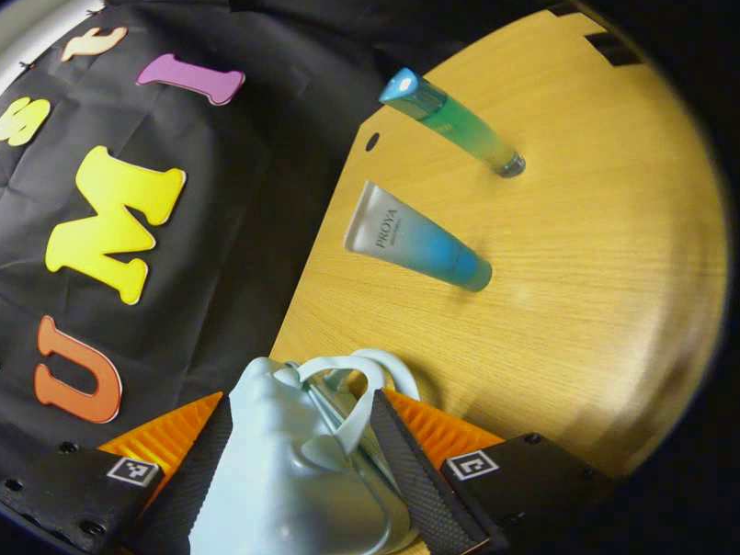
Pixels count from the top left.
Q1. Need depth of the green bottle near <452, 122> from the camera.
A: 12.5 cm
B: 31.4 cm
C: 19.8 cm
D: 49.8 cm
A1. C: 19.8 cm

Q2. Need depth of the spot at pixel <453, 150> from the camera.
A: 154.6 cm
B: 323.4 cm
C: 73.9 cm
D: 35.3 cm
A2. D: 35.3 cm

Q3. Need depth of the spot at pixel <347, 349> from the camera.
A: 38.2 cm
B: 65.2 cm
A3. A: 38.2 cm

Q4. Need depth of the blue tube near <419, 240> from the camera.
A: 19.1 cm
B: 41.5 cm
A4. A: 19.1 cm

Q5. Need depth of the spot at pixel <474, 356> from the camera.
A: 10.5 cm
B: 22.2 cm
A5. B: 22.2 cm

